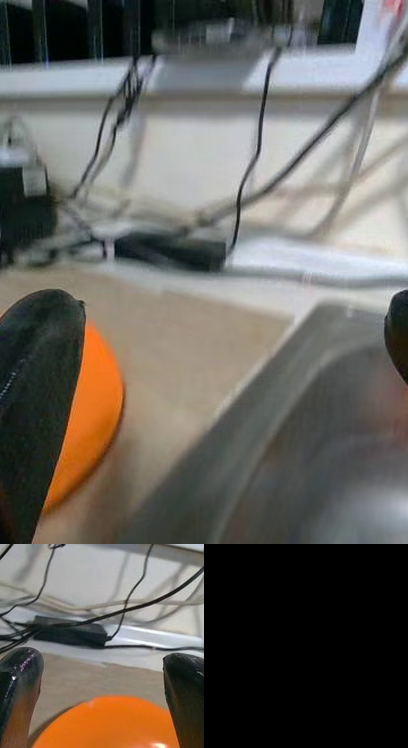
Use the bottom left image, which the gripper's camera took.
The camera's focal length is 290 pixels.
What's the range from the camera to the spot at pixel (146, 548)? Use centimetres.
That's 55.5 centimetres.

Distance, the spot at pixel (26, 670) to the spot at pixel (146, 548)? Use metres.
The distance is about 0.522 metres.

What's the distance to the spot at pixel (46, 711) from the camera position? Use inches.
It's 12.5 inches away.

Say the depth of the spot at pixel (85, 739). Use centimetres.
The camera is 27.8 centimetres from the spot at pixel (85, 739).

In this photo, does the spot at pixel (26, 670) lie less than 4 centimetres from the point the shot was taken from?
no

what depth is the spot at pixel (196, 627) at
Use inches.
24.9 inches, roughly.

